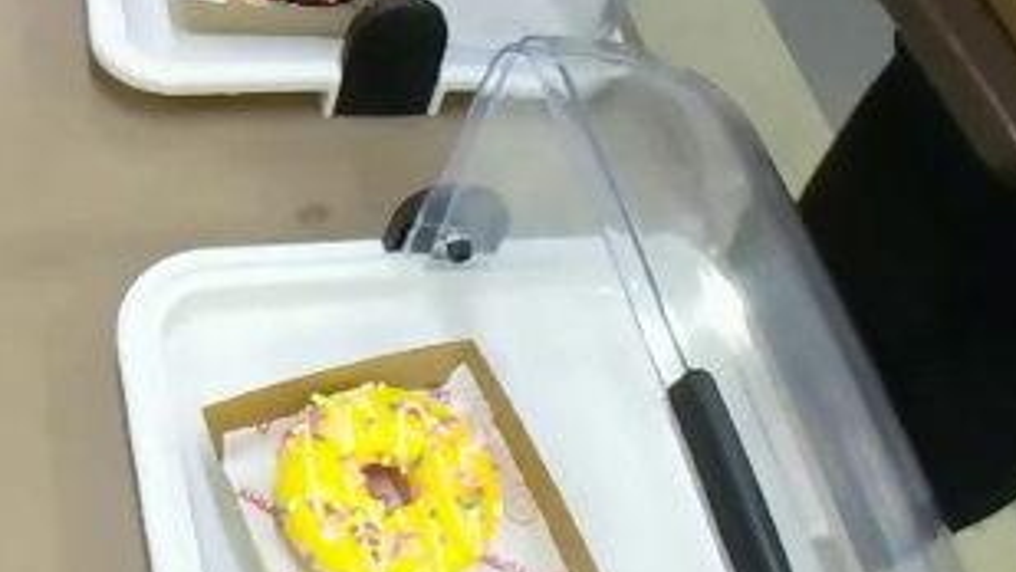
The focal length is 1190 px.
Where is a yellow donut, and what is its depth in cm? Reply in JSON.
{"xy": [406, 544], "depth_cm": 46.8}
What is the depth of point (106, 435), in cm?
49.4
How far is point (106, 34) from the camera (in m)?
0.575
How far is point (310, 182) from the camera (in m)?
0.594
